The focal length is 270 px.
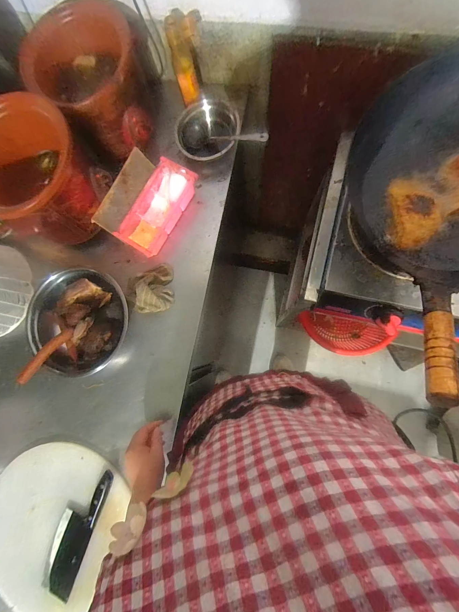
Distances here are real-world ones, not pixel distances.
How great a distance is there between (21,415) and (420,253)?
0.97 m

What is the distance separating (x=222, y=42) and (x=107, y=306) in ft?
2.06

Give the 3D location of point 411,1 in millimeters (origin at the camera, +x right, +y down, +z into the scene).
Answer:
(306, -517, 511)

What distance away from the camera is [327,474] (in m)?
0.17

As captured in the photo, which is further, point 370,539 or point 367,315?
point 367,315

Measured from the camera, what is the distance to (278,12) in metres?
0.54

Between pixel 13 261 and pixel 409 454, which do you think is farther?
pixel 13 261

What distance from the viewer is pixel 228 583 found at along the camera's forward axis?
144mm

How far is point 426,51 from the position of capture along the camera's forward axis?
0.55 meters

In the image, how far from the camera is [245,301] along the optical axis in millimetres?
1381

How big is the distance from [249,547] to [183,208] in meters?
0.64

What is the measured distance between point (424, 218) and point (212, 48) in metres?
0.57

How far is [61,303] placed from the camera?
0.59m

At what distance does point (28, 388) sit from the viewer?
62.0cm

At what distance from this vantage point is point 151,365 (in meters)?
0.61

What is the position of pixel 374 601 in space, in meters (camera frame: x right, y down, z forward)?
(0.066, 0.137, 0.121)

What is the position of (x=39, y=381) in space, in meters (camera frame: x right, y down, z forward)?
(-0.471, 0.190, 0.622)

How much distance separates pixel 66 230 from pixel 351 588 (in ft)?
2.29

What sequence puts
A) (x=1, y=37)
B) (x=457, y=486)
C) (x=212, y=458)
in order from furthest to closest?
(x=1, y=37)
(x=212, y=458)
(x=457, y=486)

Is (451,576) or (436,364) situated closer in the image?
(451,576)

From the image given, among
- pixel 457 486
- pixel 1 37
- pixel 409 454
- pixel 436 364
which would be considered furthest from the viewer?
pixel 1 37

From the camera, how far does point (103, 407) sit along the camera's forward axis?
24.11 inches

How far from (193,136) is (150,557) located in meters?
0.76
